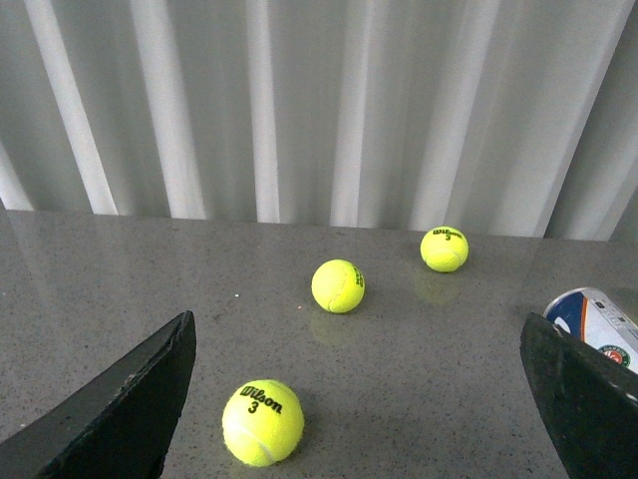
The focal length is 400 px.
The displacement from the fingertips to the ball at column 262, row 419 in the end-effector frame is 2.1 in left, 8.0 in down and 4.8 in forward.
For alignment with the can at column 583, row 311, the direction of travel is right.
Ignoring sideways offset, the can at column 583, row 311 is ahead of the fingertips along the tool axis by 7.6 in.
